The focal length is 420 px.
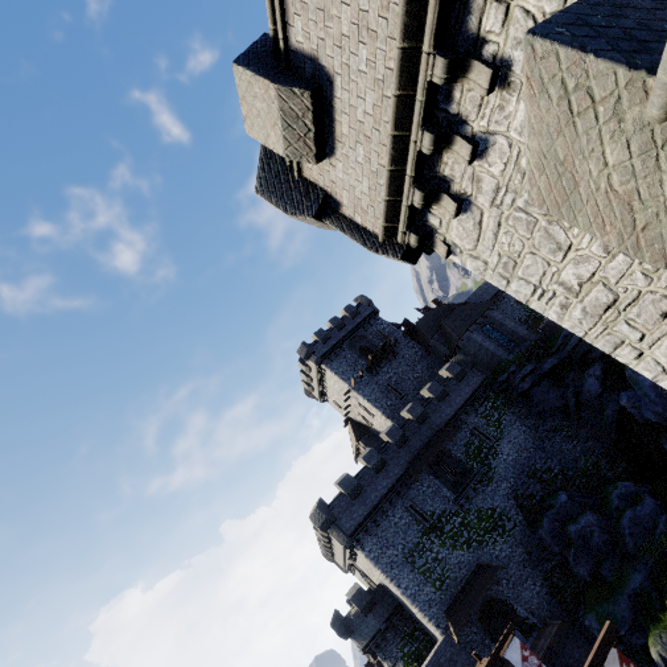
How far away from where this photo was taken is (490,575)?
30.8 metres

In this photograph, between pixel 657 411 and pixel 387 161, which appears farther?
pixel 657 411

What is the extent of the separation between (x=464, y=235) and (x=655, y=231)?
429 cm

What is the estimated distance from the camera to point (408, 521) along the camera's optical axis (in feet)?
111

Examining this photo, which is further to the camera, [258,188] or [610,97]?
[258,188]

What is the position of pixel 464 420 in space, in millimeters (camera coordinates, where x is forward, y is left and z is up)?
(38507, -12198, -8098)

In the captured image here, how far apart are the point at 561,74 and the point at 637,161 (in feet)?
2.71

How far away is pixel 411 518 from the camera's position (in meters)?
33.8

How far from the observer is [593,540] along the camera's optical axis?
28.9 meters

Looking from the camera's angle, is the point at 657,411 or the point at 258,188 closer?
the point at 258,188

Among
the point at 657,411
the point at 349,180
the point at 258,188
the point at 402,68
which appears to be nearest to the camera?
the point at 402,68

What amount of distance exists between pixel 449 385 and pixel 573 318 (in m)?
34.7

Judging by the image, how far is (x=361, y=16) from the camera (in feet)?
19.1

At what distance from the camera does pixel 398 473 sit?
3555cm

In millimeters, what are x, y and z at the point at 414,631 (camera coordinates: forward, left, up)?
(33472, -6601, -24135)

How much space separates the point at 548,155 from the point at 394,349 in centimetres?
4641

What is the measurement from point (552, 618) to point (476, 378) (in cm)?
1965

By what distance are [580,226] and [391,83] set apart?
3.90 m

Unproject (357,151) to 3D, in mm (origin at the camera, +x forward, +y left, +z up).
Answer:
(7455, -441, 3185)

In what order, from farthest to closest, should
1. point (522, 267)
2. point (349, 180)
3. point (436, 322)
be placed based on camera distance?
point (436, 322) > point (349, 180) > point (522, 267)

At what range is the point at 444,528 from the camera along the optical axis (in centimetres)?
3329

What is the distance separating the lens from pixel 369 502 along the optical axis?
3429 cm

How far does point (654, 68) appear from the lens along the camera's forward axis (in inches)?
105
